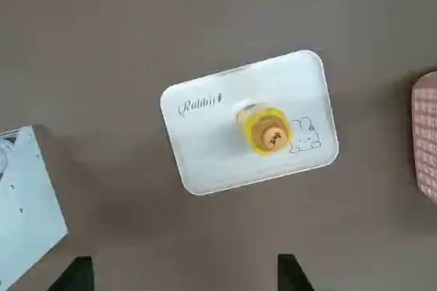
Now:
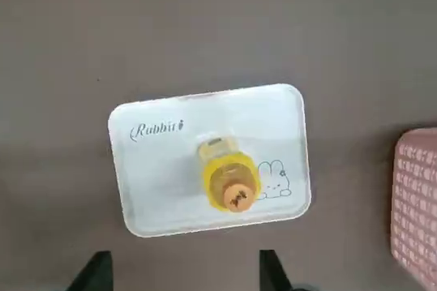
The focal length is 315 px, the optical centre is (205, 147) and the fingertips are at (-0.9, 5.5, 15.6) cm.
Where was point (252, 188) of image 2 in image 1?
[285, 131]
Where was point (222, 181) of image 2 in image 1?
[260, 129]
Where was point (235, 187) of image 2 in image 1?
[271, 131]
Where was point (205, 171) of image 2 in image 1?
[245, 127]
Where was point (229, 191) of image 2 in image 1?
[266, 134]
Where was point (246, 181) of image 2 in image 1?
[280, 125]
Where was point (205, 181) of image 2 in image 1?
[247, 134]
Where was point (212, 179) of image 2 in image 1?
[252, 131]
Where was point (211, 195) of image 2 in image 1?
[253, 144]
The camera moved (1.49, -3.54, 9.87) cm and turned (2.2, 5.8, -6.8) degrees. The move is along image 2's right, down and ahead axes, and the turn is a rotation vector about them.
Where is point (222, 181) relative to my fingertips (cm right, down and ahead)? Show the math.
Match in image 1: (260, 129)
Lens distortion: small
Without the rotation = (260, 129) rotated by (-2.2, -5.8, 6.8) degrees = (229, 146)
Parallax in y = 146 − 181 = -35 px
Pixels from centre = 146 − 147 = -1 px
Depth = (focal length × move down − pixels from centre × move ahead) / parallax = (315 × (-3.54) − (-1) × 9.87) / (-35) = (-1115.1 − (-9.87)) / (-35) = -1105.23 / (-35) = 31.6 cm
Right of the camera = (x − centre x) × depth / focal length = (222 − 205) × 31.6 / 315 = 1.7 cm
Down from the camera = (y − centre y) × depth / focal length = (181 − 147) × 31.6 / 315 = 3.4 cm
Offset = (right, down, depth) − fingertips = (1.7, 3.4, 31.6) − (-0.9, 5.5, 15.6) = (2.6, -2.1, 16.0) cm
Would the fingertips close on that exact spot? no
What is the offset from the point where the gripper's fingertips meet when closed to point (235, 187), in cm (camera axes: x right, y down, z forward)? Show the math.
Match in image 1: (271, 131)
Lens distortion: small
Without the rotation = (271, 131) rotated by (-2.2, -5.8, 6.8) degrees = (239, 149)
Parallax in y = 149 − 187 = -38 px
Pixels from centre = 149 − 147 = 2 px
Depth = (focal length × move down − pixels from centre × move ahead) / parallax = (315 × (-3.54) − 2 × 9.87) / (-38) = (-1115.1 − 19.74) / (-38) = -1134.84 / (-38) = 29.9 cm
Right of the camera = (x − centre x) × depth / focal length = (235 − 205) × 29.9 / 315 = 2.8 cm
Down from the camera = (y − centre y) × depth / focal length = (187 − 147) × 29.9 / 315 = 3.8 cm
Offset = (right, down, depth) − fingertips = (2.8, 3.8, 29.9) − (-0.9, 5.5, 15.6) = (3.7, -1.7, 14.3) cm
Would the fingertips close on that exact spot? no
